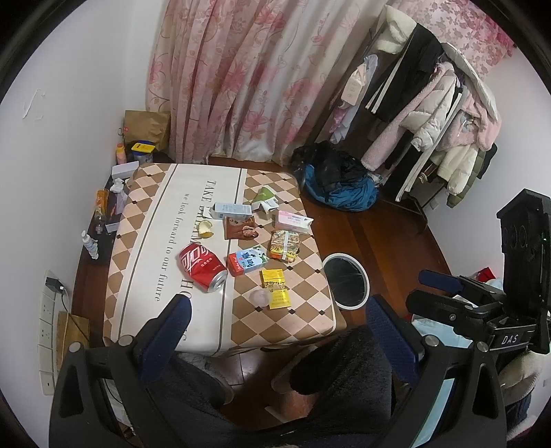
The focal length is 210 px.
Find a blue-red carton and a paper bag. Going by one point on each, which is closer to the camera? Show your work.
Blue-red carton: at (247, 264), depth ≈ 48.4 cm
Paper bag: at (146, 125), depth ≈ 94.2 cm
Comparison: 48.4 < 94.2
Closer: blue-red carton
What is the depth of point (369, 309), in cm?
10.7
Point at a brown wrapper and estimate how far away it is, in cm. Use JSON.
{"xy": [240, 231], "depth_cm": 54.5}
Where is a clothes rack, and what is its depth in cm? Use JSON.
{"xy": [430, 103], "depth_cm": 75.7}
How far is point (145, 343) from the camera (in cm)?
6.6
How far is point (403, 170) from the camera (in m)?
1.182
